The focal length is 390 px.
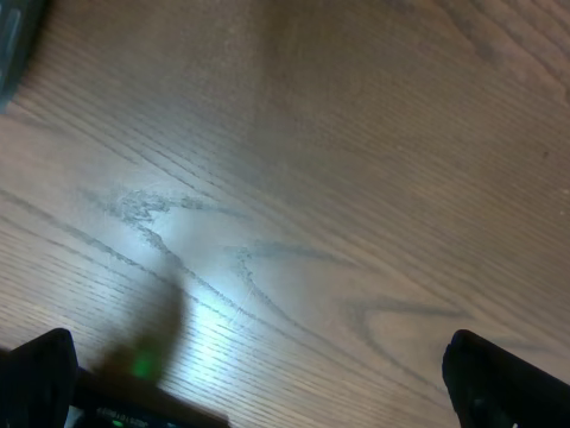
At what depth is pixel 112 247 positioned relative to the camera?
0.999 feet

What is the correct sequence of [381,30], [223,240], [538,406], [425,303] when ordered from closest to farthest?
[538,406]
[381,30]
[223,240]
[425,303]

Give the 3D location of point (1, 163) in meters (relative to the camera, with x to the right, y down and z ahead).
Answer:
(-0.216, -0.039, 0.278)

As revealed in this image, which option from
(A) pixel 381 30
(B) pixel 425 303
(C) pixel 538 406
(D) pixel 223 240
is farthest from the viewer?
(B) pixel 425 303

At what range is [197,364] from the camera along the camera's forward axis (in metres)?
0.342

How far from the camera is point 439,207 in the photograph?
32.1cm

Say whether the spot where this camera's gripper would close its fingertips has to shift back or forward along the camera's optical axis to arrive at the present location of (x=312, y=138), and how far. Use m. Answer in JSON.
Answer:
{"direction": "forward", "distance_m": 0.200}

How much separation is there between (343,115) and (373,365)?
0.225 m

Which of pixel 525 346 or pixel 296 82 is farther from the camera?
pixel 525 346

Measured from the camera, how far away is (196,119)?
0.283 metres

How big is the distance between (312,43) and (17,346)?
1.156 feet

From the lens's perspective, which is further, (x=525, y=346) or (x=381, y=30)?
(x=525, y=346)

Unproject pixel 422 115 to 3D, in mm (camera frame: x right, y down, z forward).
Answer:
(103, -74, 298)

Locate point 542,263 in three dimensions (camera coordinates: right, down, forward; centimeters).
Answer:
(22.0, 4.2, 34.3)

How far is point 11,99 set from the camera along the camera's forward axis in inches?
10.40

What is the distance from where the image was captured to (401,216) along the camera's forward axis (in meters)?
0.320

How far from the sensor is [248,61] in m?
0.275

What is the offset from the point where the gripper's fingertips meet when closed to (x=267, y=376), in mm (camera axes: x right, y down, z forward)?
(-9, 115, 257)

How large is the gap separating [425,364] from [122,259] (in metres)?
0.286

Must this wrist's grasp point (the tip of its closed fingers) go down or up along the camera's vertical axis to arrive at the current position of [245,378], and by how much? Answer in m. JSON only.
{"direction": "down", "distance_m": 0.117}

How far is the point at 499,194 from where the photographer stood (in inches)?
12.67

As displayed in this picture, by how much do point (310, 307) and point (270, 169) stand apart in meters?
0.125

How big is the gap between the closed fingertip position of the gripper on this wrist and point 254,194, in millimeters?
215

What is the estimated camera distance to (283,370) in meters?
0.352

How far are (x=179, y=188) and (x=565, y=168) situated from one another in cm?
30.7

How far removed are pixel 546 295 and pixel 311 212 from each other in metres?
0.225
